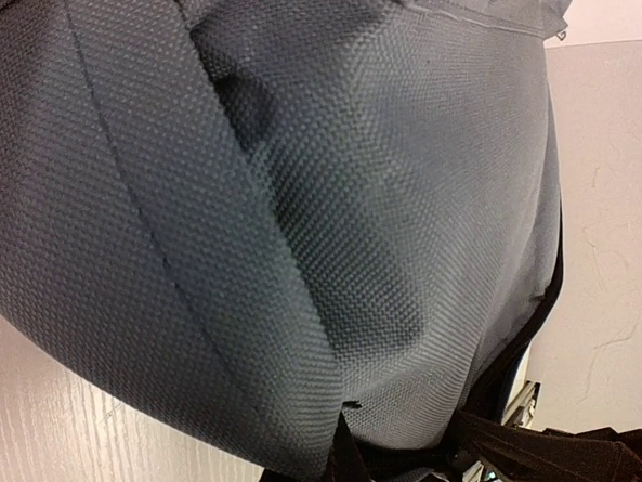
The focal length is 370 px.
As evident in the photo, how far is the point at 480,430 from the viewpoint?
0.136 meters

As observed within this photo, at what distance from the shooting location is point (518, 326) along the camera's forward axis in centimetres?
20.6

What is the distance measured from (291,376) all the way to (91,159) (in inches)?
1.99

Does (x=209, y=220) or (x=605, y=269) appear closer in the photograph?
(x=209, y=220)

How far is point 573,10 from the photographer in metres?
0.495

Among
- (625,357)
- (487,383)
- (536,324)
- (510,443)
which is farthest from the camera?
(625,357)

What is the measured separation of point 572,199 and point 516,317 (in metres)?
0.605

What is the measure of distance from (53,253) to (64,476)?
0.412 feet

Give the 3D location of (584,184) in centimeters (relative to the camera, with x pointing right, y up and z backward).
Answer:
(54.2, 11.3, -62.1)

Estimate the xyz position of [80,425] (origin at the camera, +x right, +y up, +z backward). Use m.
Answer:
(-0.096, -0.074, -0.113)

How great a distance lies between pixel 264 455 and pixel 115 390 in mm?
32

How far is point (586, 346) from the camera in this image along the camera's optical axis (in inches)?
23.73

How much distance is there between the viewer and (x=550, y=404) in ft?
2.112

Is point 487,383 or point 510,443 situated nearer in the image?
point 510,443

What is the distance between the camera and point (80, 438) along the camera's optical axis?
113 mm

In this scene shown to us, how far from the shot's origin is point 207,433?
2.44 inches

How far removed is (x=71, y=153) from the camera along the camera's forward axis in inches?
1.97

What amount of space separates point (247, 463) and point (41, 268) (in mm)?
170

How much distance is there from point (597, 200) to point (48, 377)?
0.838 meters

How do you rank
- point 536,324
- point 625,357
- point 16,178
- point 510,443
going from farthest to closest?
point 625,357 > point 536,324 > point 510,443 > point 16,178

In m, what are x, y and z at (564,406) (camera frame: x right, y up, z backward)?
(0.523, -0.358, -0.620)

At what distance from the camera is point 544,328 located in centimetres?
67.2

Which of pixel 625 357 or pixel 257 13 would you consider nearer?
pixel 257 13
